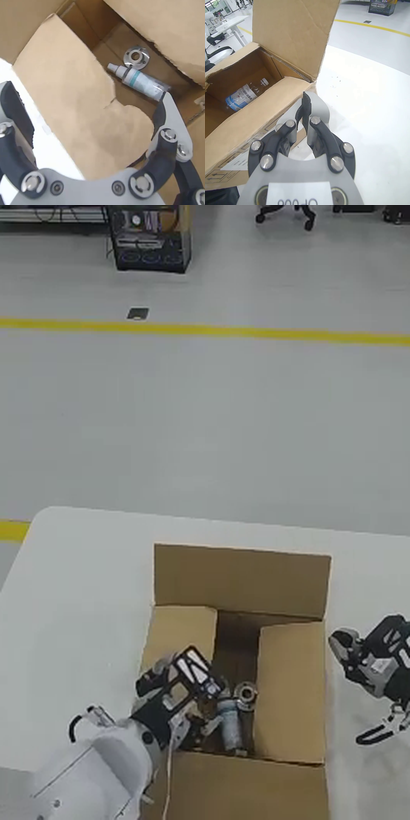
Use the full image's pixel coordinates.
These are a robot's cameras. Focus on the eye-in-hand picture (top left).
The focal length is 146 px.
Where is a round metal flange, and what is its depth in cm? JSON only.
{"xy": [136, 57], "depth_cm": 32.6}
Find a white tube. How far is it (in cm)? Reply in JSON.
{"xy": [140, 80], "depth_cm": 29.2}
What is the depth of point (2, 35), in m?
0.224
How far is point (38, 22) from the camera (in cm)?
23.4
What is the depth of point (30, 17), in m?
0.226
